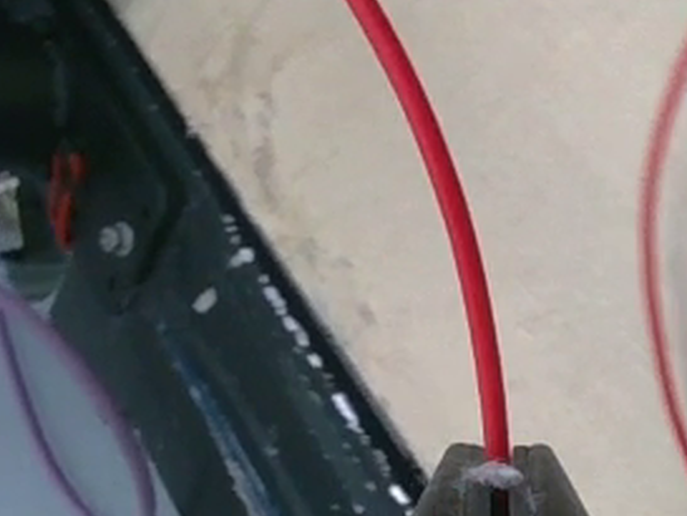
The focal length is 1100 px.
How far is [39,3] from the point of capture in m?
0.50

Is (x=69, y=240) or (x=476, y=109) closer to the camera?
(x=476, y=109)

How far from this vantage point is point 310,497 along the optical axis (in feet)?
1.24

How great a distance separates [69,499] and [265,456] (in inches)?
6.01

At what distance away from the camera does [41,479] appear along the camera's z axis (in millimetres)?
541

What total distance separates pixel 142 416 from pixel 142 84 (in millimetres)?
134

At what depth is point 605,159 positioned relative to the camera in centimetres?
28.3

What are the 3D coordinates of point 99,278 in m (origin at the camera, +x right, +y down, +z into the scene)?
(-0.098, 0.009, 0.472)

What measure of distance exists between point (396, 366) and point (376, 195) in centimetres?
5.5

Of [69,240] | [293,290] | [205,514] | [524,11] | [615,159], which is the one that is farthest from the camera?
[69,240]

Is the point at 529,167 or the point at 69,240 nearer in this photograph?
the point at 529,167

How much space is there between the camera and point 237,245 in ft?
1.35

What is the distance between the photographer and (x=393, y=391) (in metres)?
0.35

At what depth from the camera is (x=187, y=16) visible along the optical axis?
0.43 meters

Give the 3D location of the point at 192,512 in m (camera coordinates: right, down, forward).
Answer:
(-0.058, 0.100, 0.437)

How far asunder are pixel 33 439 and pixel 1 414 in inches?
1.65

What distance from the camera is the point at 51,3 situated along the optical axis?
0.49 metres

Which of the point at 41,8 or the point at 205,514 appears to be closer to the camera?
the point at 205,514

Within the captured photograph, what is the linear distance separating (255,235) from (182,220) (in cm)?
4.2

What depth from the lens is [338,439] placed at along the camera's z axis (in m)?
0.37

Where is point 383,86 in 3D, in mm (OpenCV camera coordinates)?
(14, -53, 350)

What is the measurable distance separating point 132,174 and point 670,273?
24.6cm

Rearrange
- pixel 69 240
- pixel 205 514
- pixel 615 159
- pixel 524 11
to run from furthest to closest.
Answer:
pixel 69 240 → pixel 205 514 → pixel 524 11 → pixel 615 159
